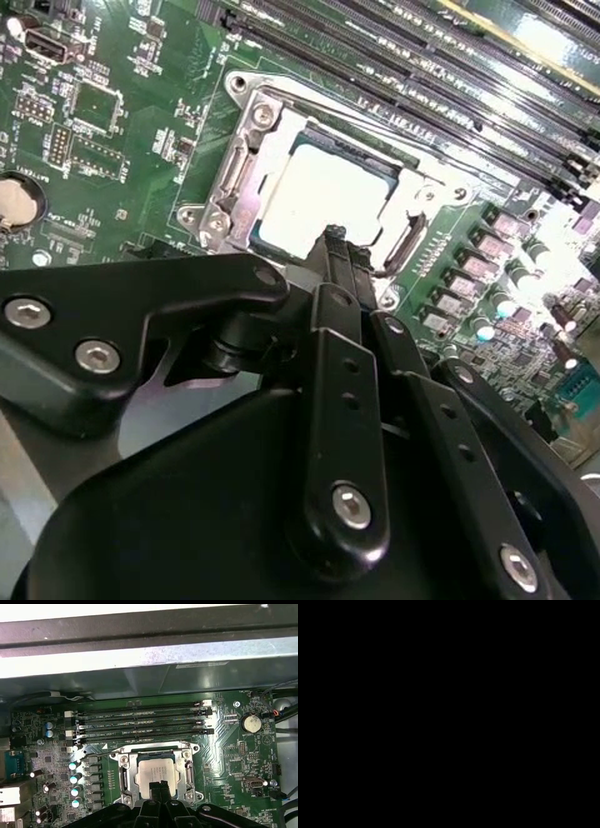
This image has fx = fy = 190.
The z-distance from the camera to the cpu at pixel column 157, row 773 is 8.0 inches.
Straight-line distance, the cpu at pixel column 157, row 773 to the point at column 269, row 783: 5.2 inches.
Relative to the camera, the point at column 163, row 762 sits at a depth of 8.0 inches.
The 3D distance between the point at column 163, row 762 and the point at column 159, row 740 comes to 1.0 inches.
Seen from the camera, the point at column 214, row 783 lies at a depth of 8.3 inches.
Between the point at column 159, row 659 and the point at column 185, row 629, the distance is 0.5 inches.
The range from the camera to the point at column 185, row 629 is 2.4 inches.
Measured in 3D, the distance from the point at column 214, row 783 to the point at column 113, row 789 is 4.6 inches.
